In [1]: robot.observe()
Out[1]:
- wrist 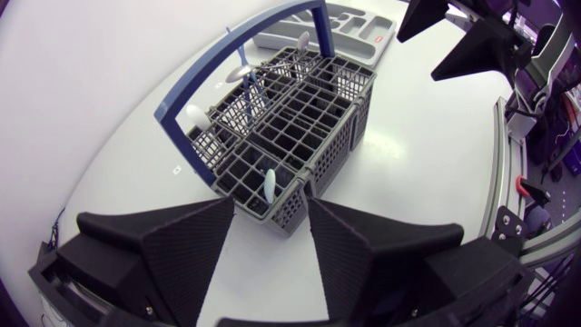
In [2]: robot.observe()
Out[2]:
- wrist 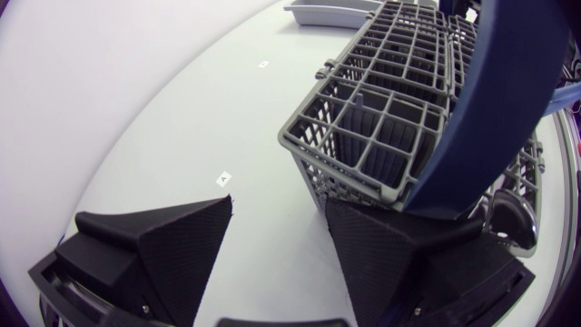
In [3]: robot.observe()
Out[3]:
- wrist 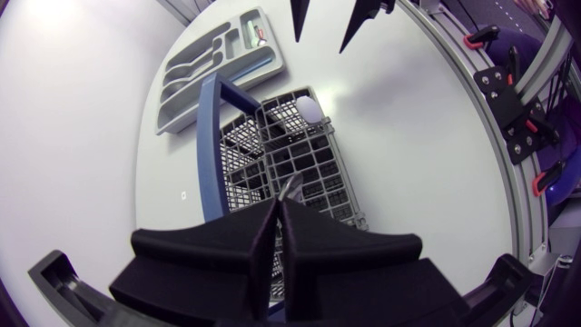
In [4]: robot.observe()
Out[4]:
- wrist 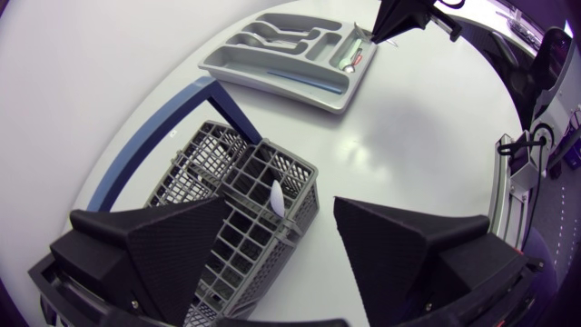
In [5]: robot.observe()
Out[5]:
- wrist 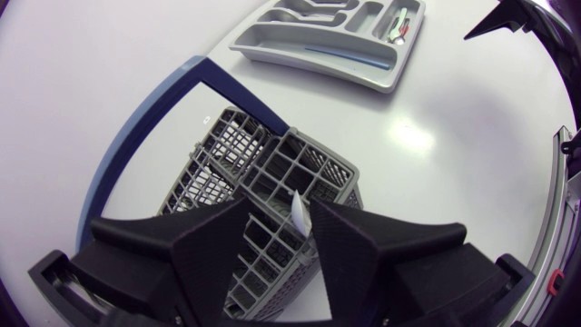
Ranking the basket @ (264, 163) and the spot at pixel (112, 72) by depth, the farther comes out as the spot at pixel (112, 72).
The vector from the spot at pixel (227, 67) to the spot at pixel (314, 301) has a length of 0.512 m.
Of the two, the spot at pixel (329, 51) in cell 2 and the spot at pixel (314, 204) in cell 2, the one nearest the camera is the spot at pixel (314, 204) in cell 2.
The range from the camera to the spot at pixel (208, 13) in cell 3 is 0.681 m.
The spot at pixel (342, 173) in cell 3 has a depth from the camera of 0.184 m.
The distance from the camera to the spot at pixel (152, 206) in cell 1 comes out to 0.327 m.
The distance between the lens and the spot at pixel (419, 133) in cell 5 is 0.218 m.
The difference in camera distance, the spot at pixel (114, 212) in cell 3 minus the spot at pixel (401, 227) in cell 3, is 0.206 m.
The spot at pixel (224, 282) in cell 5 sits 0.074 m from the camera.
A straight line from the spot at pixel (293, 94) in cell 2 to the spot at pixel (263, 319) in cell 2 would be 0.284 m long.
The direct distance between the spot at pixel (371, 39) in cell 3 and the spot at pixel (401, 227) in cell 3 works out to 0.345 m.
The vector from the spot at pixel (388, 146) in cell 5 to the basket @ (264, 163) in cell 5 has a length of 0.167 m.
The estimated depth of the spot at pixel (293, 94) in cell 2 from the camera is 0.293 m.
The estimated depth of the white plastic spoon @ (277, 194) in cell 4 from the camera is 0.143 m.
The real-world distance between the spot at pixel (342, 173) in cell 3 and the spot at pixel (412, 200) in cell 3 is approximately 0.153 m.
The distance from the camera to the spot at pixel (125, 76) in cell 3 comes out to 0.608 m.
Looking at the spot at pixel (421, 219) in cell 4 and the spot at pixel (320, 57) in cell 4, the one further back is the spot at pixel (320, 57) in cell 4.
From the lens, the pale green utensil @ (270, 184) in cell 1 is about 0.164 m away.
